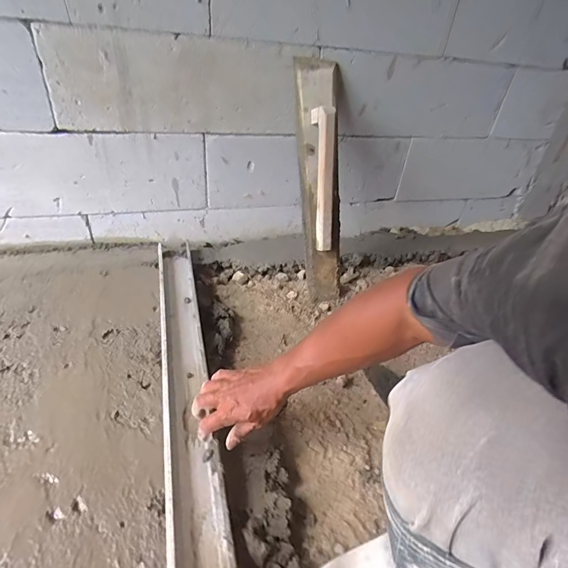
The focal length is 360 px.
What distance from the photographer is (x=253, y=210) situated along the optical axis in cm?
106.8

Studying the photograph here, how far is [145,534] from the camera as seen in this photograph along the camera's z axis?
0.469m

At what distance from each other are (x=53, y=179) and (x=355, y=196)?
82.0 centimetres

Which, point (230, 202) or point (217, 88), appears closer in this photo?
point (217, 88)

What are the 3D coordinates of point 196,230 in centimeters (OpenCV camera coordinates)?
(-25.1, -15.3, 104.9)

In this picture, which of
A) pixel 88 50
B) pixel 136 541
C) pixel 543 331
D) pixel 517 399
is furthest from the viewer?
pixel 88 50

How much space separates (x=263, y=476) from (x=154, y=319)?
405 millimetres

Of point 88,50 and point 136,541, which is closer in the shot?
point 136,541

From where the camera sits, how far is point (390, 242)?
1.214 meters

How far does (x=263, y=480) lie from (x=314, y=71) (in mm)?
876

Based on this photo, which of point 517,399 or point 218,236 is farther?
point 218,236

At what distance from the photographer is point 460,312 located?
24.2 centimetres

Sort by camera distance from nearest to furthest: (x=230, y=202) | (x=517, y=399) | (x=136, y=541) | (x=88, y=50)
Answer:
(x=517, y=399) < (x=136, y=541) < (x=88, y=50) < (x=230, y=202)

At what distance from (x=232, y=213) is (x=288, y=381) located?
68.4cm

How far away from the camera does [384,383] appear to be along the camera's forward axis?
0.687 m

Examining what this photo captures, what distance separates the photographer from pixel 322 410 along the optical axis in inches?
26.81

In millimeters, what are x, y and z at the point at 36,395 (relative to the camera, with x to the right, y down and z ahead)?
(-417, 189, 616)

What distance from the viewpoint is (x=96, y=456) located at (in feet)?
1.786

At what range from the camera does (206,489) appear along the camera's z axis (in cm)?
52.0

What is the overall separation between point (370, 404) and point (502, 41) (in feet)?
3.107

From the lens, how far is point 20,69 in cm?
73.0

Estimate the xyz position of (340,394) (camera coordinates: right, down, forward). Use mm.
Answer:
(112, 218, 721)

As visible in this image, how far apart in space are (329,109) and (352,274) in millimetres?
444
